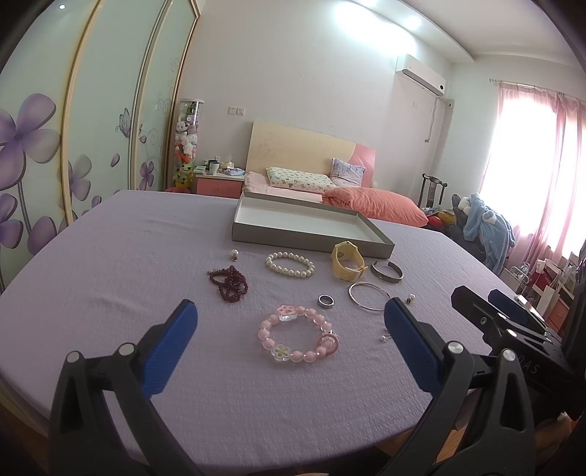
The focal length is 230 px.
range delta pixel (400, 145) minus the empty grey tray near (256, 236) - 219.3 cm
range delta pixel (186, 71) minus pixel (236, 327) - 145.3 cm
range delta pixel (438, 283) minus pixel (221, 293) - 14.0 cm
